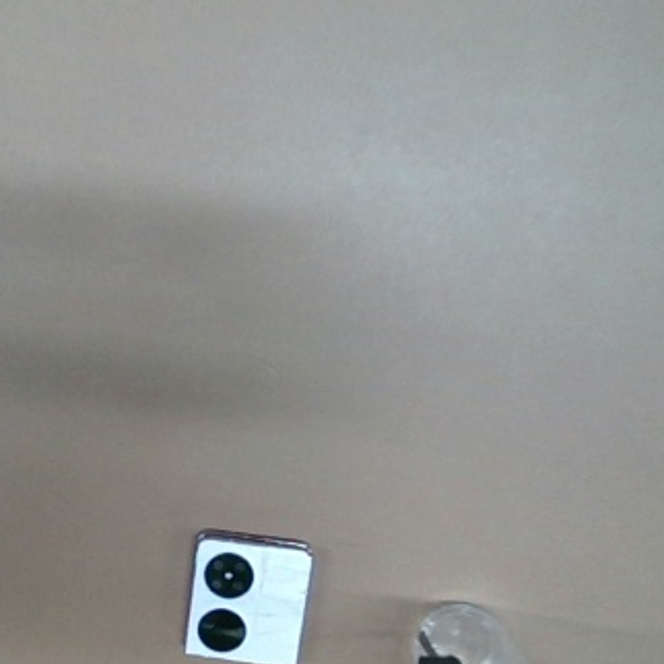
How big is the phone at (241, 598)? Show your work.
Actual size ≈ 7.5 cm
Edges: (191, 592), (306, 606)
Apparent size = √((306 - 191)² + (606 - 592)²) = 116 px
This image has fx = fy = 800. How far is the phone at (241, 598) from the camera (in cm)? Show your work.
Depth = focal length × actual size / apparent size = 800 × 7.5 / 116 = 51.7 cm
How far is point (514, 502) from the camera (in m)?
0.506
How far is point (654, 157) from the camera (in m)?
0.456
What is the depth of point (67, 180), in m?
0.478
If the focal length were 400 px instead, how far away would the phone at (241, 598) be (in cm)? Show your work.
Depth = focal length × actual size / apparent size = 400 × 7.5 / 116 = 25.9 cm
